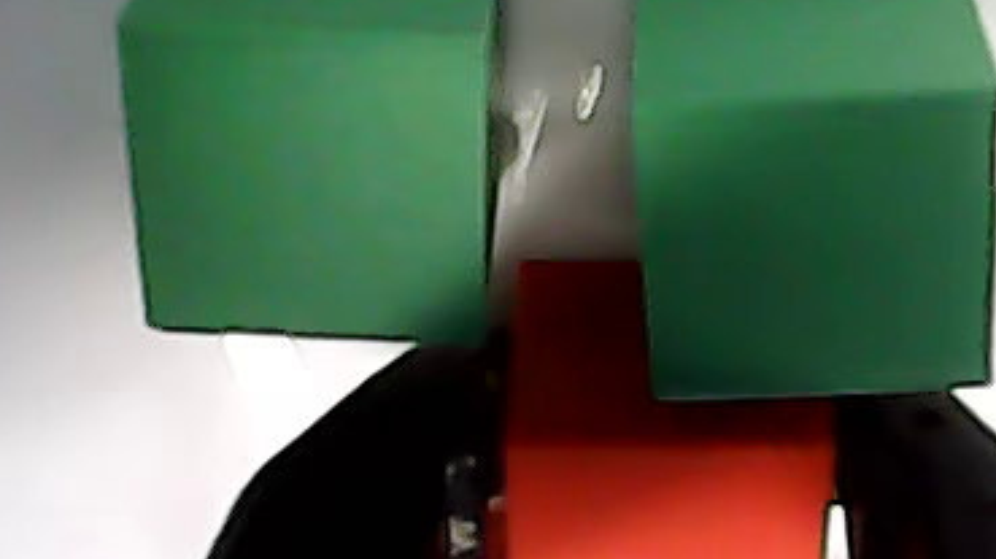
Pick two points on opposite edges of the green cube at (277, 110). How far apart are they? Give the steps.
Physical span ≈ 2.1 cm
Edge pixels: (124, 105), (486, 119)
Span in the image = √((486 - 124)² + (119 - 105)²) = 362 px
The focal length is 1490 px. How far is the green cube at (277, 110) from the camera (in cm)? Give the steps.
Depth = focal length × physical span / span in the image = 1490 × 2.1 / 362 = 8.6 cm
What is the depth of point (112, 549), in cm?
11.7
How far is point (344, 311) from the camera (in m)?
0.086
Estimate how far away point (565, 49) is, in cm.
10.2
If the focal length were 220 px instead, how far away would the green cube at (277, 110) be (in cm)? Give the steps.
Depth = focal length × physical span / span in the image = 220 × 2.1 / 362 = 1.3 cm
